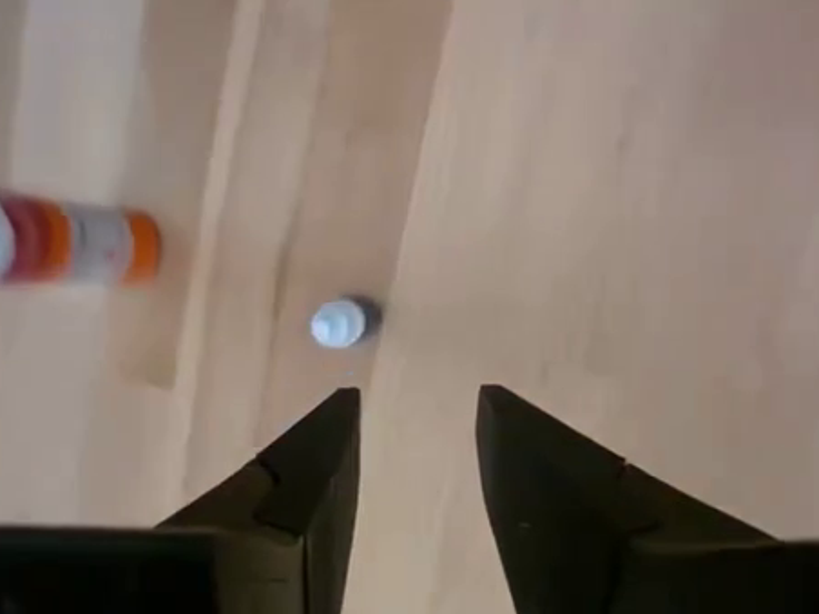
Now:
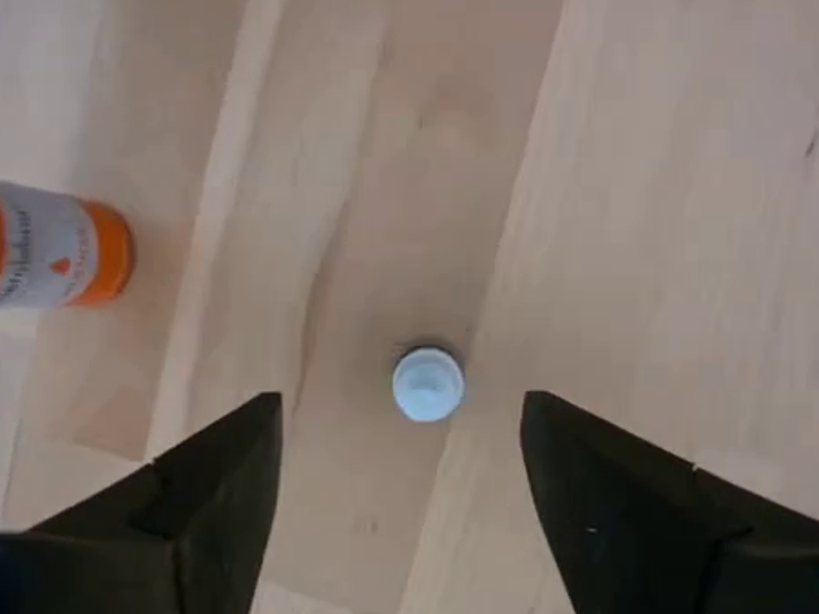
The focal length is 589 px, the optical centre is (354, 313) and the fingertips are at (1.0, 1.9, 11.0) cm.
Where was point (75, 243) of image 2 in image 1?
[117, 240]
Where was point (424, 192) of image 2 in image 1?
[351, 194]
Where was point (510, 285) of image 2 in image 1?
[412, 258]
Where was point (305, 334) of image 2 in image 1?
[276, 295]
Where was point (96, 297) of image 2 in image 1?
[138, 274]
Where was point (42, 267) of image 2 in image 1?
[96, 255]
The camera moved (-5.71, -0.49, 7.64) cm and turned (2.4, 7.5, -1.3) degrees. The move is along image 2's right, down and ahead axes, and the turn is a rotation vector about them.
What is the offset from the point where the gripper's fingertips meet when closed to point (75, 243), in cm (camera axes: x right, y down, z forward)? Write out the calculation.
In image 1: (117, 240)
Lens distortion: small
Without the rotation = (117, 240) rotated by (-2.4, -7.5, 1.3) degrees = (25, 254)
Disparity in x = 25 - 75 = -50 px
Pixels from centre = 25 - 354 = -329 px
Depth = (focal length * move right - pixels from centre * move ahead) / disparity = (589 * (-5.71) - (-329) * 7.64) / (-50) = (-3363.19 - (-2513.56)) / (-50) = -849.63 / (-50) = 17.0 cm
Right of the camera = (x - centre x) * depth / focal length = (75 - 354) * 17.0 / 589 = -8.1 cm
Down from the camera = (y - centre y) * depth / focal length = (243 - 313) * 17.0 / 589 = -2.0 cm
From the fingertips = (right, down, depth) - fingertips = (-8.1, -2.0, 17.0) - (1.0, 1.9, 11.0) = (-9.1, -3.9, 6.0) cm
Between the fingers? no
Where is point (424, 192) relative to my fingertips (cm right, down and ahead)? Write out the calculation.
In image 1: (351, 194)
Lens distortion: small
Without the rotation = (351, 194) rotated by (-2.4, -7.5, 1.3) degrees = (276, 218)
Disparity in x = 276 - 424 = -148 px
Pixels from centre = 276 - 354 = -78 px
Depth = (focal length * move right - pixels from centre * move ahead) / disparity = (589 * (-5.71) - (-78) * 7.64) / (-148) = (-3363.19 - (-595.92)) / (-148) = -2767.27 / (-148) = 18.7 cm
Right of the camera = (x - centre x) * depth / focal length = (424 - 354) * 18.7 / 589 = 2.2 cm
Down from the camera = (y - centre y) * depth / focal length = (192 - 313) * 18.7 / 589 = -3.8 cm
From the fingertips = (right, down, depth) - fingertips = (2.2, -3.8, 18.7) - (1.0, 1.9, 11.0) = (1.2, -5.7, 7.7) cm
Between the fingers? no
